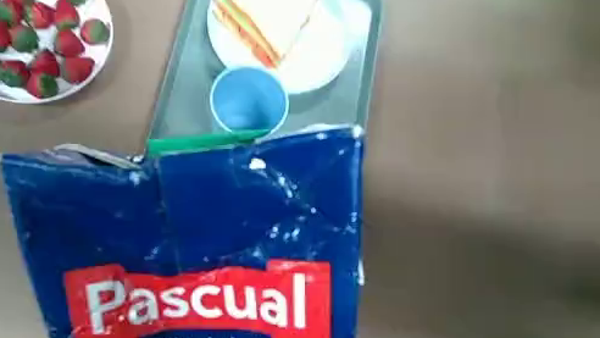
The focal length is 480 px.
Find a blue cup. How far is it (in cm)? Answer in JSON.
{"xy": [249, 100], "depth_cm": 51.8}
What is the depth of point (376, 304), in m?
0.56
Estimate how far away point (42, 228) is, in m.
0.08
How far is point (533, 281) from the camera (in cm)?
59.7
